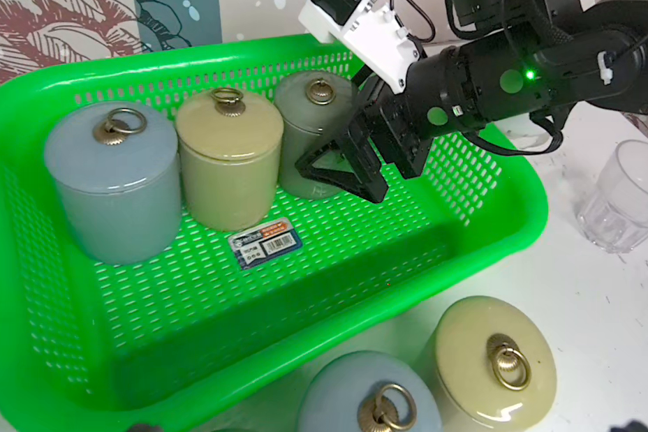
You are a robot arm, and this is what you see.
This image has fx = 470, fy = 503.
[request] Which way should I push the blue-grey canister at (109, 153) to get it farther from the olive tea canister at (230, 123): left or right, from the camera's view?
a: right
b: left
[reply] b
[request] Suppose the frame gets spun around a half turn. Would the olive tea canister at (230, 123) then be to the right or left of the blue-grey canister at (109, 153)?
a: right
b: left
[reply] b
